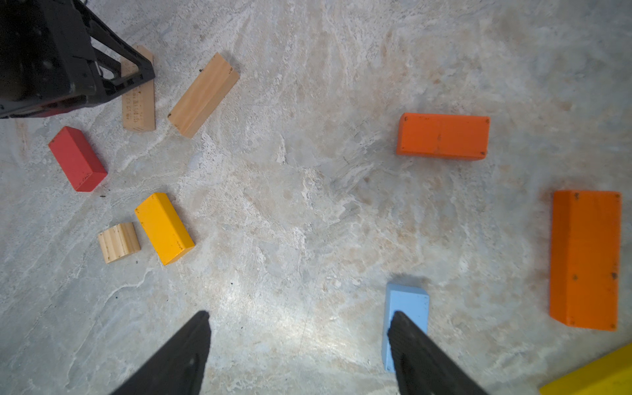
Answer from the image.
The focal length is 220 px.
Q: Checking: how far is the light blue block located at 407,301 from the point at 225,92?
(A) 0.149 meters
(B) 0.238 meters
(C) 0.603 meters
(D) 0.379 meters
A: (B)
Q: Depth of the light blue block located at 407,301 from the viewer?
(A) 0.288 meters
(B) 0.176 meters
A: (B)
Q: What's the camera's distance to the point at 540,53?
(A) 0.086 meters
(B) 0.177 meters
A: (B)
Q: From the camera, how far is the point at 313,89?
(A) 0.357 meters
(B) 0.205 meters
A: (B)
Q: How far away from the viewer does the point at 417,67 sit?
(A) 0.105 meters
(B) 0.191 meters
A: (B)
